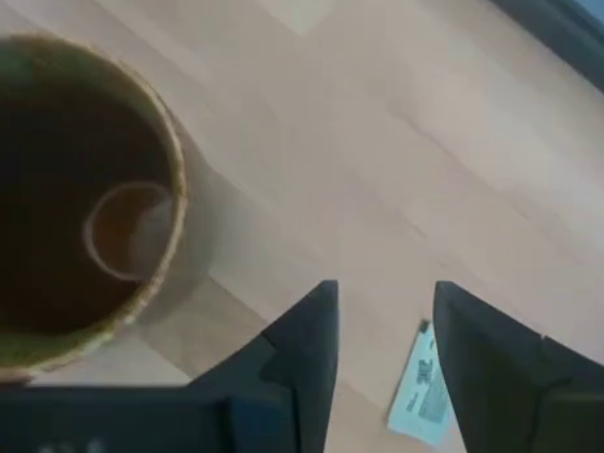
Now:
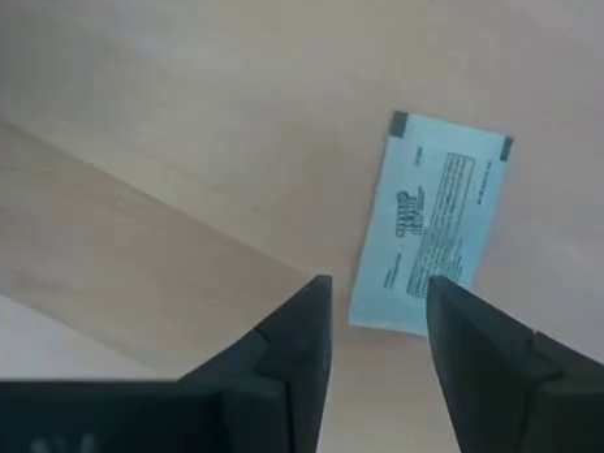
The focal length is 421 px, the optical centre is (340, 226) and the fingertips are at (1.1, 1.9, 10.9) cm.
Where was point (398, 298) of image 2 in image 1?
[414, 417]
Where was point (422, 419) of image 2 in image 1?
out of view
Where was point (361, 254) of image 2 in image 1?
[397, 390]
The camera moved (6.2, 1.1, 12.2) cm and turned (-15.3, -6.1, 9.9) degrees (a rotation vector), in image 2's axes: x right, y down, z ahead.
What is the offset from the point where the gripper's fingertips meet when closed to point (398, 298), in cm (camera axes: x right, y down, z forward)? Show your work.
In image 1: (414, 417)
Lens distortion: small
With the camera's turn undone = (414, 417) rotated by (15.3, 6.1, -9.9) degrees = (475, 279)
Parallax in x = 475 − 398 = 77 px
Pixels from centre = 475 − 340 = 135 px
Depth = (focal length × move right − pixels from centre × move ahead) ÷ parallax = (421 × 6.2 − 135 × 12.2) ÷ 77 = (2610.2 − 1647) ÷ 77 = 963.2 ÷ 77 = 12.5 cm
Right of the camera = (x − centre x) × depth ÷ focal length = (398 − 340) × 12.5 ÷ 421 = 1.7 cm
Down from the camera = (y − centre y) × depth ÷ focal length = (298 − 226) × 12.5 ÷ 421 = 2.1 cm
Offset = (right, down, depth) − fingertips = (1.7, 2.1, 12.5) − (1.1, 1.9, 10.9) = (0.6, 0.2, 1.6) cm
Between the fingers? maybe
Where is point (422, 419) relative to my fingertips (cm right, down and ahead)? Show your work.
In image 1: out of view, so can't triangulate
Depth by eye ≈ 13.3 cm
Right of the camera = (x − centre x) × depth ÷ focal length = (422 − 340) × 13.3 ÷ 421 = 2.6 cm
Down from the camera = (y − centre y) × depth ÷ focal length = (419 − 226) × 13.3 ÷ 421 = 6.1 cm
Offset = (right, down, depth) − fingertips = (2.6, 6.1, 13.3) − (1.1, 1.9, 10.9) = (1.5, 4.2, 2.4) cm
Between the fingers? no
